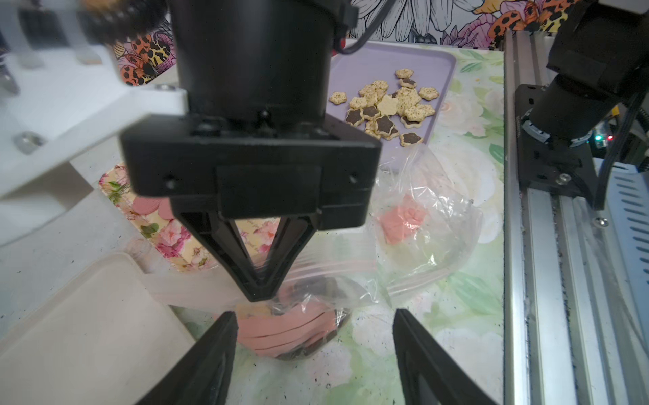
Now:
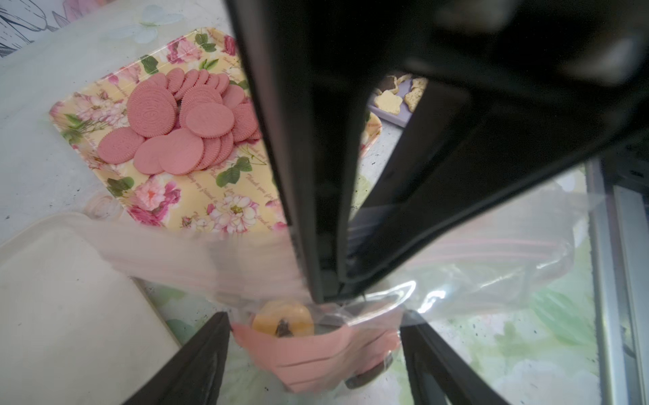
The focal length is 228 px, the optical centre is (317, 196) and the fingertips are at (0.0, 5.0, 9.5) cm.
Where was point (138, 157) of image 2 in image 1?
[161, 207]
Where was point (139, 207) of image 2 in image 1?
[163, 244]
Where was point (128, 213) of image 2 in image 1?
[155, 248]
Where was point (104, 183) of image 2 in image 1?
[138, 229]
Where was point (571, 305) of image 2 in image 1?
[484, 285]
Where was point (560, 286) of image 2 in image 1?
[477, 272]
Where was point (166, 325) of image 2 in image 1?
[185, 326]
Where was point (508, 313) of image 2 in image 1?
[435, 295]
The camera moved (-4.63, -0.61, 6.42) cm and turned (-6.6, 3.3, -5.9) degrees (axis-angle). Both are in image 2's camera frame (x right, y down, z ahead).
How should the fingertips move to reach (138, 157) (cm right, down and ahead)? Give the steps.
Same point in image 1: (161, 207)
Lens distortion: small
Without the rotation = (161, 207) rotated by (6.6, -3.3, 5.9) degrees = (141, 163)
Shift in y = 163 - 157 = 6 px, too small to triangulate
Depth by eye ≈ 21.8 cm
Right of the camera ≈ -17.1 cm
Down from the camera ≈ -3.5 cm
Offset = (right, down, depth) - fingertips = (-17.1, -3.5, 21.8) - (0.0, 5.0, 9.5) = (-17.1, -8.5, 12.3) cm
Would closing now pinch that exact spot? no
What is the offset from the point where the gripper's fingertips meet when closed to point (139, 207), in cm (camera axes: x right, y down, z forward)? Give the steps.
Same point in image 1: (163, 244)
Lens distortion: small
Without the rotation = (163, 244) rotated by (6.6, -3.3, 5.9) degrees = (142, 201)
Shift in y = 201 - 207 = -6 px, too small to triangulate
Depth by eye ≈ 19.2 cm
Right of the camera = (x - centre x) · depth / focal length = (139 - 317) · 19.2 / 228 = -15.0 cm
Down from the camera = (y - centre y) · depth / focal length = (207 - 196) · 19.2 / 228 = 0.9 cm
Offset = (right, down, depth) - fingertips = (-15.0, 0.9, 19.2) - (0.0, 5.0, 9.5) = (-15.0, -4.1, 9.7) cm
Would closing now pinch that exact spot? no
